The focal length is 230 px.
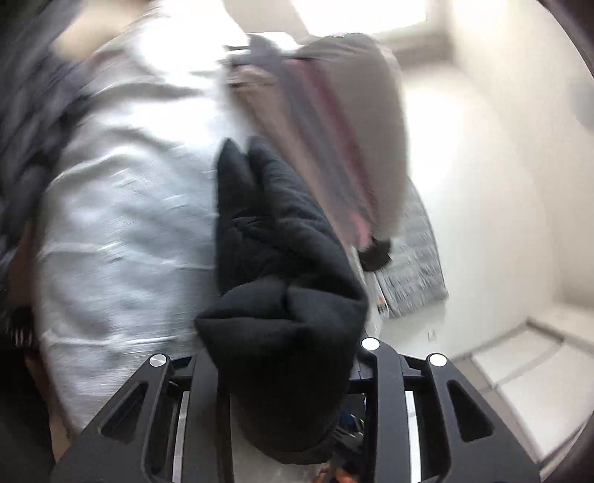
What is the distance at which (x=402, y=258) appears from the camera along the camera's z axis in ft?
6.681

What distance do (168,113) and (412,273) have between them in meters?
2.223

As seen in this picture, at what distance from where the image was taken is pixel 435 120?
2.099 m

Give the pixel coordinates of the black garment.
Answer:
(274, 260)

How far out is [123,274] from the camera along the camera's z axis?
0.152 m

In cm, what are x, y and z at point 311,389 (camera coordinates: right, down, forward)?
(0.5, 4.7, 6.2)

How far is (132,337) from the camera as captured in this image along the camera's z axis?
0.137 metres

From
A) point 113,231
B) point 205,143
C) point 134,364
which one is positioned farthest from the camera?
point 205,143

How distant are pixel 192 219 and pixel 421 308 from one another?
2.346 metres

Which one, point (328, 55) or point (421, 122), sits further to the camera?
point (421, 122)

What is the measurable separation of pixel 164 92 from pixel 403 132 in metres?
0.758

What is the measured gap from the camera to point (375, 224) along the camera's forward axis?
107.4cm

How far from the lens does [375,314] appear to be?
1531 millimetres

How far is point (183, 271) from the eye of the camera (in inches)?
8.41

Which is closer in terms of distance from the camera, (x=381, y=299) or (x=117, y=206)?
(x=117, y=206)

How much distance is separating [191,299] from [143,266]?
0.058 metres

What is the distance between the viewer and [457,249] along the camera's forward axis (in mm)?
1902

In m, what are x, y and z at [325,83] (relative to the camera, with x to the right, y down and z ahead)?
(0.095, -0.503, 0.599)
